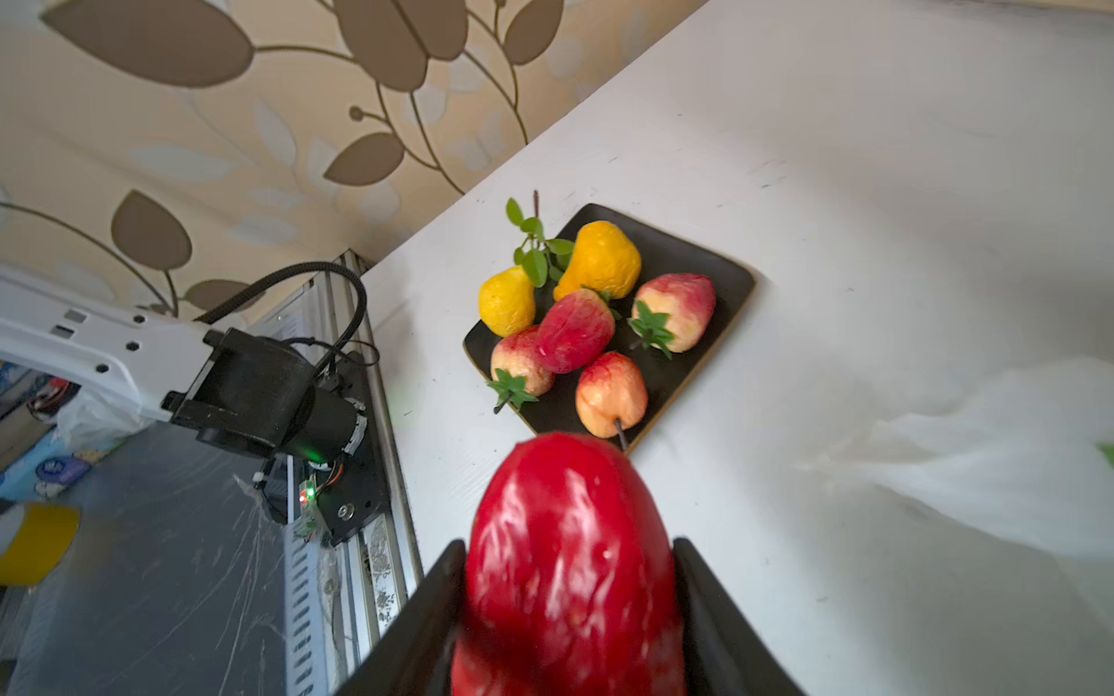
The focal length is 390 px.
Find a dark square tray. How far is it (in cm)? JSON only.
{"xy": [663, 247], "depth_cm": 35.8}
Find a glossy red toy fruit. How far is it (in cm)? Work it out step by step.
Pixel: (573, 543)
Edge pixels: (466, 564), (673, 564)
Apparent size = 673 - 466 = 207 px
Real size ≈ 4.2 cm
Distance from the camera = focal length · real size / apparent size = 390 · 4.2 / 207 = 7.9 cm
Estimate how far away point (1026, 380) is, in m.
0.230
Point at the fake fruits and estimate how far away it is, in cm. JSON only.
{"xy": [579, 319], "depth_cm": 30.4}
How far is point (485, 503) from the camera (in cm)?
8.6
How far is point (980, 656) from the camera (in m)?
0.188
